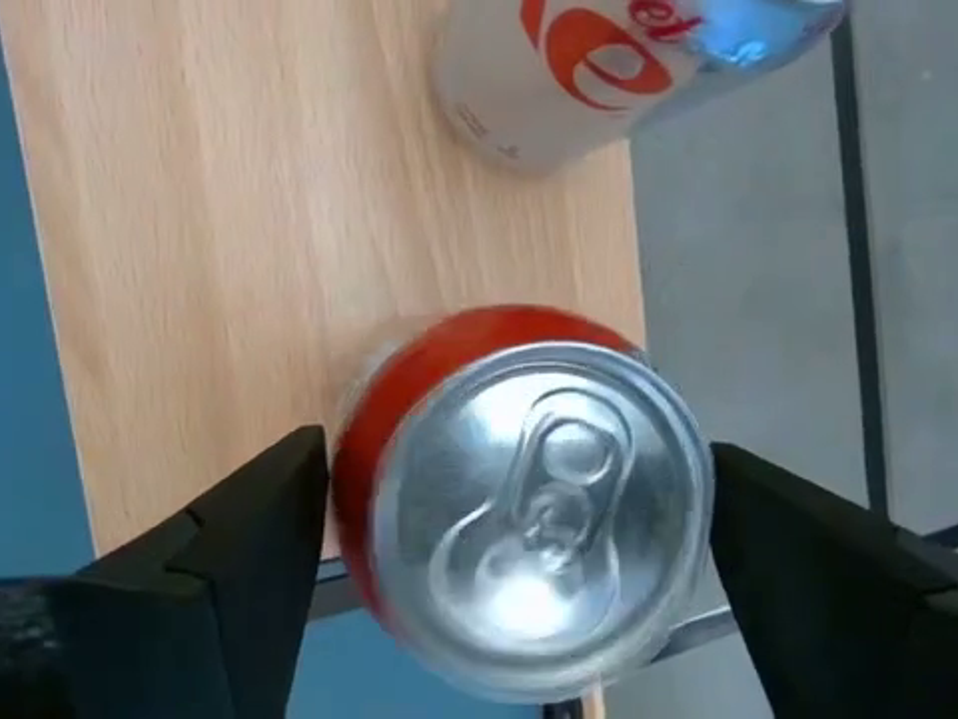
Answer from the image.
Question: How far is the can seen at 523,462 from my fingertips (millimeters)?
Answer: 23 millimeters

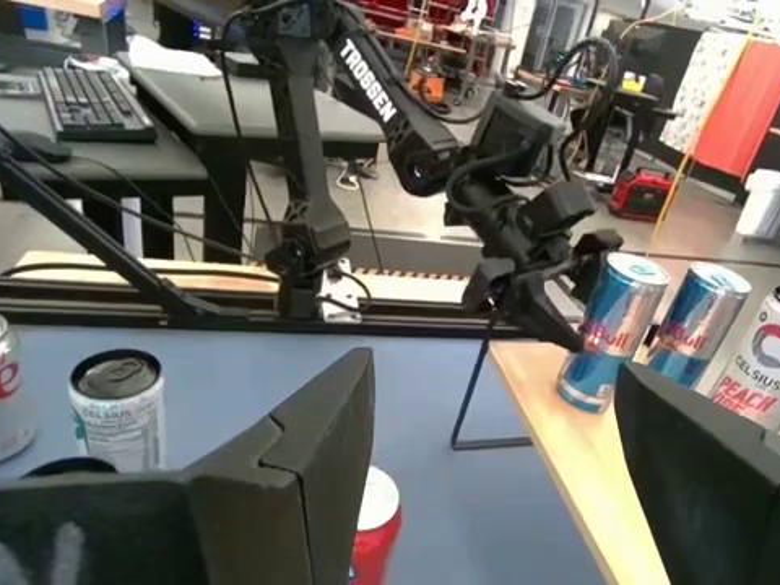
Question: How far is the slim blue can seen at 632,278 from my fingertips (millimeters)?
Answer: 335 millimeters

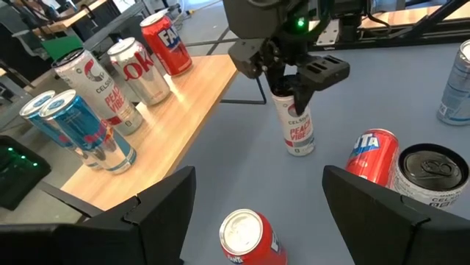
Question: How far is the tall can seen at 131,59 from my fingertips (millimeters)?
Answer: 369 millimeters

